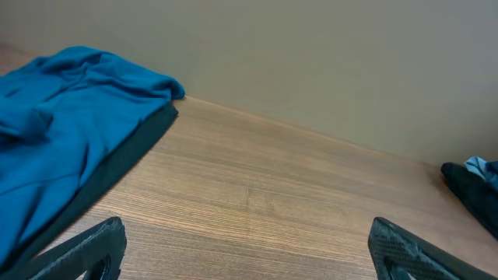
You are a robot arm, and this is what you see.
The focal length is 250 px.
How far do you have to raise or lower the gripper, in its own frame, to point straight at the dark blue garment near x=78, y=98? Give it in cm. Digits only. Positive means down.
4.5

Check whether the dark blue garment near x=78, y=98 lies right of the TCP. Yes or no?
No.

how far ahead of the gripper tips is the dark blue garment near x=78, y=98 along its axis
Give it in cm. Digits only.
32.4

